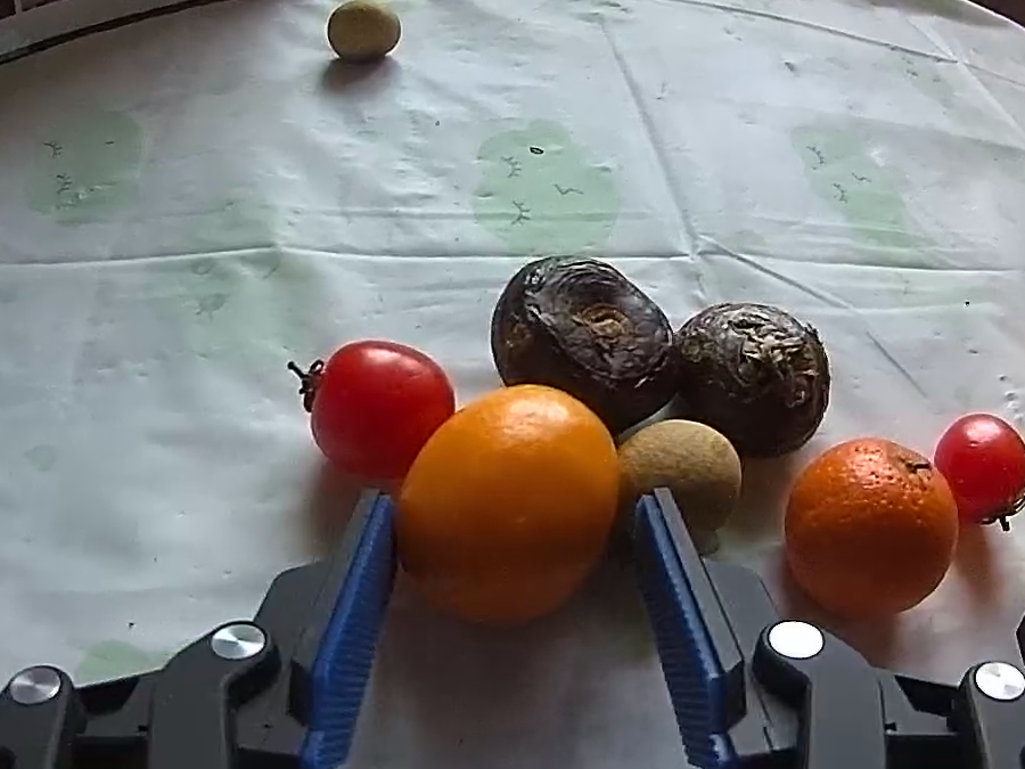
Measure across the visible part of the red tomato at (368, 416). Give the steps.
Physical span ≈ 2.9 cm
Endpoints: (313, 437), (451, 386)
Apparent span = sqrt((451 - 313)^2 + (437 - 386)^2) = 147 px
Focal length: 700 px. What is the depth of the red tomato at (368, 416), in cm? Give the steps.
Depth = focal length * physical span / apparent span = 700 * 2.9 / 147 = 13.8 cm
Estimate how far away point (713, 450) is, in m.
0.133
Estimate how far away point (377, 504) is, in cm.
11.4
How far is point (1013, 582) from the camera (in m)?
0.140
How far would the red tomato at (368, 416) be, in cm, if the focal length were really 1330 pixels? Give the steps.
Depth = focal length * physical span / apparent span = 1330 * 2.9 / 147 = 26.2 cm
